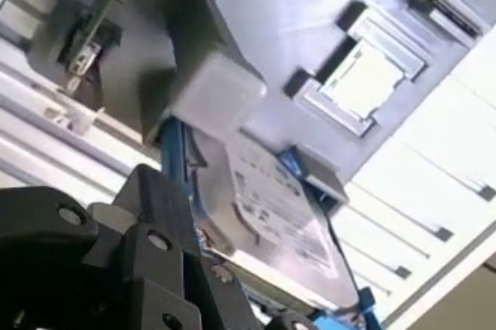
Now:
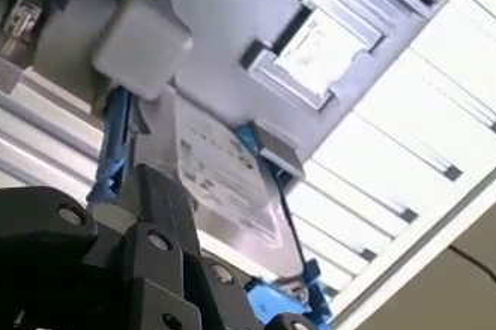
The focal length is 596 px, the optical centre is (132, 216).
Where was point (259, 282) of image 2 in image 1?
[321, 314]
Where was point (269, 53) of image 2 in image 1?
[314, 82]
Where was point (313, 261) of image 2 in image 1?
[367, 290]
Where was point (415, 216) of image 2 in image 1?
[450, 235]
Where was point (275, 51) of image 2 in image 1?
[320, 80]
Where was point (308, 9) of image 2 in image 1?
[354, 40]
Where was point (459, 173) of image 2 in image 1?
[494, 193]
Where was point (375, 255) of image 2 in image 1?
[409, 273]
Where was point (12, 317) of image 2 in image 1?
on the gripper
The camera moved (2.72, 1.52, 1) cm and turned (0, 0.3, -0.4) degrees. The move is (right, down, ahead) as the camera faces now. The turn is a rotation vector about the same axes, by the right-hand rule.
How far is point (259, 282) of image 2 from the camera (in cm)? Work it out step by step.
Match in image 1: (321, 314)
Lens distortion: small
With the camera's turn undone = (321, 314) rotated by (0, -0.3, 0.4) degrees = (317, 315)
Disparity in x = 317 - 259 = 58 px
Pixels from centre = 317 - 132 = 185 px
Depth = (focal length × move right - pixels from centre × move ahead) / disparity = (596 × 2.72 - 185 × 1) / 58 = (1621.12 - 185) / 58 = 1436.12 / 58 = 24.8 cm
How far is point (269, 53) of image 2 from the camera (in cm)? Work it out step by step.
Match in image 1: (314, 82)
Lens distortion: small
With the camera's turn undone = (314, 82) rotated by (0, -0.3, 0.4) degrees = (312, 83)
Disparity in x = 312 - 269 = 43 px
Pixels from centre = 312 - 132 = 180 px
Depth = (focal length × move right - pixels from centre × move ahead) / disparity = (596 × 2.72 - 180 × 1) / 43 = (1621.12 - 180) / 43 = 1441.12 / 43 = 33.5 cm
